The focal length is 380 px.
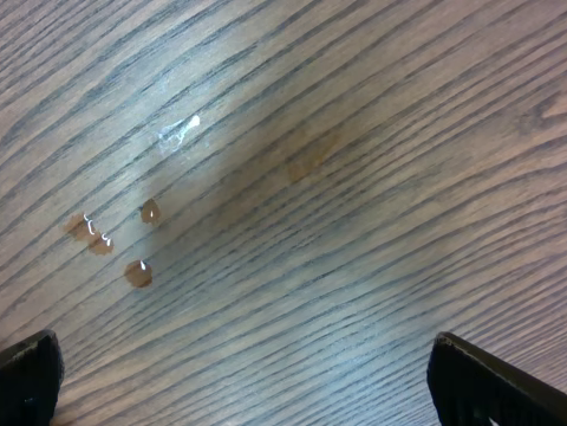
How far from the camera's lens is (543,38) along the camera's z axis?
17.2cm

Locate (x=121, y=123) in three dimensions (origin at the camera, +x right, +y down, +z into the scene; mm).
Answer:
(-71, -39, 160)

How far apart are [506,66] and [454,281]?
0.325 ft

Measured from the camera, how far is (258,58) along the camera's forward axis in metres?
0.16

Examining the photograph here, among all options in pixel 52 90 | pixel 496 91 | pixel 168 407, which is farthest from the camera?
pixel 168 407

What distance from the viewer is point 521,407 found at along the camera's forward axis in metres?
0.07

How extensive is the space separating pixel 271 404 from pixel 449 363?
0.455 feet

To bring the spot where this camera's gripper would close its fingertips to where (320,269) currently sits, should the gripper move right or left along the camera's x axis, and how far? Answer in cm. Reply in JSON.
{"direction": "right", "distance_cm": 2.8}

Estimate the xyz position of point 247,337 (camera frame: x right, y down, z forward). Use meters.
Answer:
(-0.019, 0.063, 0.192)

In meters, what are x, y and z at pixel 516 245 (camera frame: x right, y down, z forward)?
(0.111, 0.016, 0.195)

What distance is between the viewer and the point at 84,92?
0.15 m

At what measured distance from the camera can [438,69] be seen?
17.0cm

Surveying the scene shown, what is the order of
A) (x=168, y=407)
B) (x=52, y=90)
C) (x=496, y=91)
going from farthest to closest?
(x=168, y=407)
(x=496, y=91)
(x=52, y=90)

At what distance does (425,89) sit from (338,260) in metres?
0.09

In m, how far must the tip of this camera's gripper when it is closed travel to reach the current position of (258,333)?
0.10

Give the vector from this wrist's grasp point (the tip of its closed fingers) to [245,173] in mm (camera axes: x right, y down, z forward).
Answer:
(-7, -52, 77)

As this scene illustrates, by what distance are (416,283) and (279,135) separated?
0.323 ft

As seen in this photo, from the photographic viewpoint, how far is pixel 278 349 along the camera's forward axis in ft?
0.64

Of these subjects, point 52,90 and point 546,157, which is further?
point 546,157

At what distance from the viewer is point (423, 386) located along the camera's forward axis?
0.689 ft

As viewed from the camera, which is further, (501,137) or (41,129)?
(501,137)

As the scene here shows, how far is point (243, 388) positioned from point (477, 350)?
0.14m

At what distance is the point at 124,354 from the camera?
0.615 ft

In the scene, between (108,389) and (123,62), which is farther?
(108,389)

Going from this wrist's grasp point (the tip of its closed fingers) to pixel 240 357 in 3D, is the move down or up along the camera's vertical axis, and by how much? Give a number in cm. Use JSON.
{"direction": "down", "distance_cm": 3.9}

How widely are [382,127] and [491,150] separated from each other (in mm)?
52

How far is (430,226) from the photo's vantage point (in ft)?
0.62
